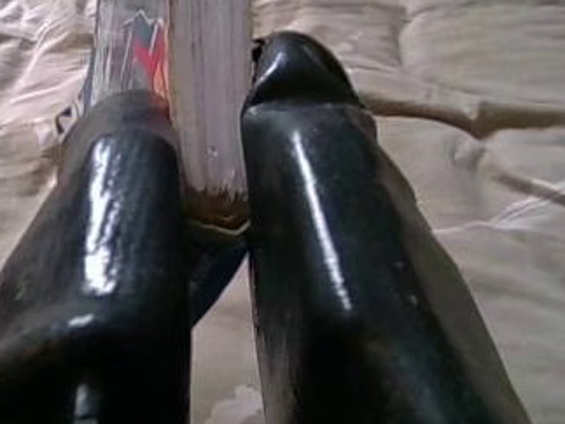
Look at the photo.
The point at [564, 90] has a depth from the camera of 473 mm.
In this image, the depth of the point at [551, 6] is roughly 535 mm.
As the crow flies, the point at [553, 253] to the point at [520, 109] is 114 mm.
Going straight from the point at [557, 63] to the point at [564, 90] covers 28 mm.
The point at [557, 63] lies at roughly 492 mm from the camera.
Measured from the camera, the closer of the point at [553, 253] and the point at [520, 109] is the point at [553, 253].
